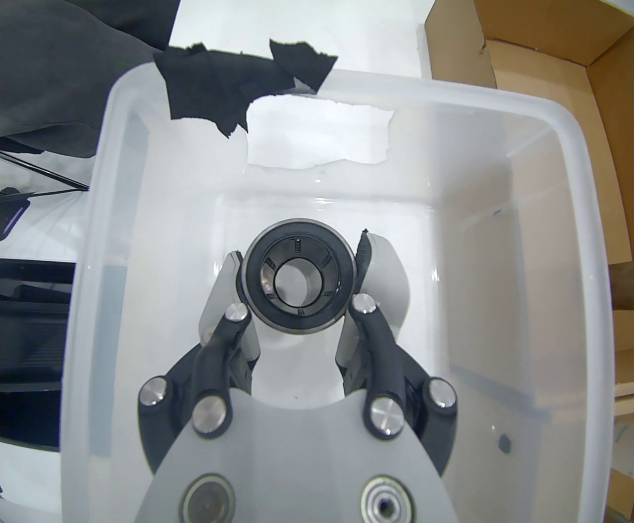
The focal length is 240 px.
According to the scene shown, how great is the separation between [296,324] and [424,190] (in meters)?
0.139

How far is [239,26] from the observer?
8.25 inches

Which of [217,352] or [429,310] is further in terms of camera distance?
[429,310]

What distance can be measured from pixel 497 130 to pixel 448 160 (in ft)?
0.096

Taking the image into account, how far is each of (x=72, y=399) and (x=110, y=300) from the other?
0.032 m

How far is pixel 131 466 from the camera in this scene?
0.143 meters

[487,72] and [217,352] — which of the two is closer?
[217,352]

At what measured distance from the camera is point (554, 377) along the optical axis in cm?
9.3

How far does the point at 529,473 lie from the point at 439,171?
0.165 m

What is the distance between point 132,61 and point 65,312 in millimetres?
460

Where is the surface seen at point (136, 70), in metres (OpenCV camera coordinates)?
(-0.066, -0.069, 0.085)

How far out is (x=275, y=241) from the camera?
0.360ft

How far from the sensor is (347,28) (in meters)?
0.216

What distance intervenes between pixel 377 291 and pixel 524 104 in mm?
104

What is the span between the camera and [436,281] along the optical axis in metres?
0.177

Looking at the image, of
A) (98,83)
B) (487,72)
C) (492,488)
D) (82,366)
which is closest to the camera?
(82,366)

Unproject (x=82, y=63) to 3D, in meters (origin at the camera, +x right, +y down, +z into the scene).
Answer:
(-0.293, -0.244, 0.275)

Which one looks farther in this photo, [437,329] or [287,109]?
[287,109]

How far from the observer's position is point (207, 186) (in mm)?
174

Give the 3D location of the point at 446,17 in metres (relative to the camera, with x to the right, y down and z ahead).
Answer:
(0.115, -0.197, 0.180)

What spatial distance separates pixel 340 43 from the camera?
0.697 feet

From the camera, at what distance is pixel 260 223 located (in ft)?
0.588

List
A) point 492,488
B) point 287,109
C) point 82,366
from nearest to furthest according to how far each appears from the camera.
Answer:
1. point 82,366
2. point 492,488
3. point 287,109
